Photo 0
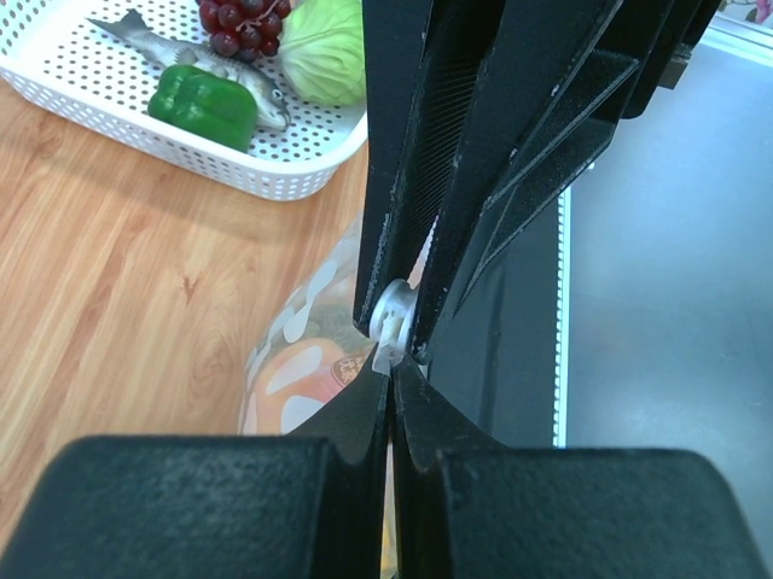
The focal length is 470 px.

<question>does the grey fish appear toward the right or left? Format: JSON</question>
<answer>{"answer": "left"}</answer>
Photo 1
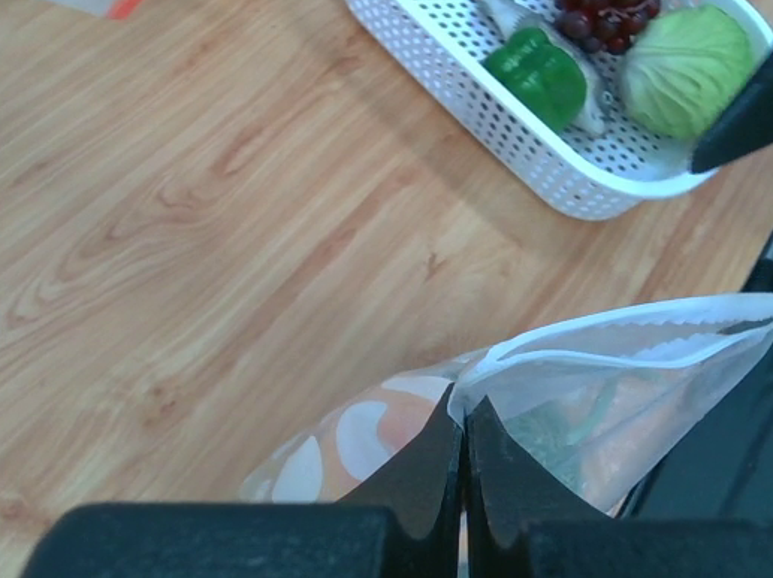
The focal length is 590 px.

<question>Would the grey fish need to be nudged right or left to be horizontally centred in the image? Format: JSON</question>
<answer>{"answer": "left"}</answer>
